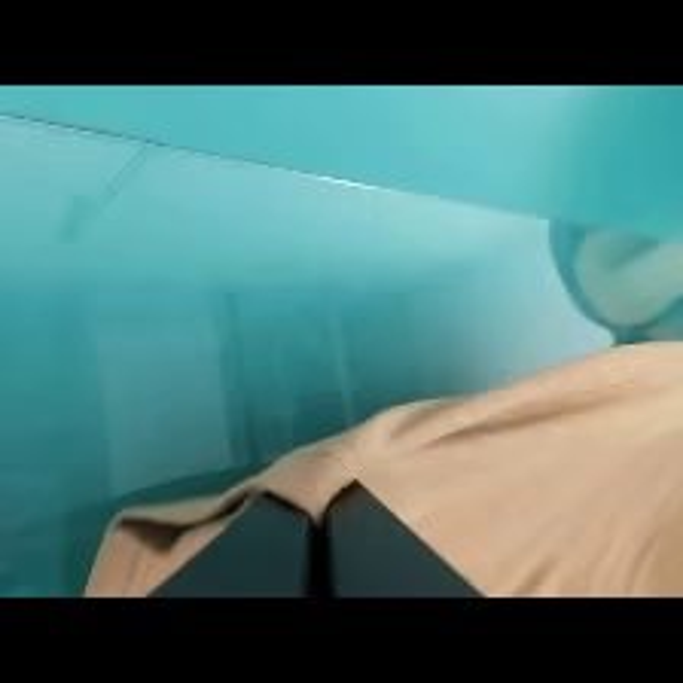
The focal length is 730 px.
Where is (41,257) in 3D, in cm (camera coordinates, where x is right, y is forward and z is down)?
(-11.4, 30.1, -4.0)

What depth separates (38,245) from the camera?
30.2 cm

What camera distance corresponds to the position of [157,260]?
1.091ft

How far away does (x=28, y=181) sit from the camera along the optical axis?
30.7 centimetres

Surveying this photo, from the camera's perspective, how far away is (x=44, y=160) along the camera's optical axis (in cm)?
31.3

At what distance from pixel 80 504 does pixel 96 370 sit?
5.5cm

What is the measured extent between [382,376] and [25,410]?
18.6 cm

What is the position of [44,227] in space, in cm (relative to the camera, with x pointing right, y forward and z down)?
(-11.4, 30.5, -5.3)

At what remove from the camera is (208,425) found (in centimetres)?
32.6

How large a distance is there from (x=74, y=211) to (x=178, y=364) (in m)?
0.079

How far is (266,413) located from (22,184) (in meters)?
0.145

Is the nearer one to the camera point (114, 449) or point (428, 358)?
point (114, 449)

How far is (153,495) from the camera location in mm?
302

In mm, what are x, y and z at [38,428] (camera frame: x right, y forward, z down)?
(-108, 283, 29)

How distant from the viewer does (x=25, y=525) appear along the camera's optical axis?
27.2cm

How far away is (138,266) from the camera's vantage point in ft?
1.069

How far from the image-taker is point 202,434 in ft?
1.059

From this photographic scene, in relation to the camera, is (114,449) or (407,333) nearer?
(114,449)

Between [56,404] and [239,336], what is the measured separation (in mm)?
92

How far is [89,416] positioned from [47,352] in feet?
0.101
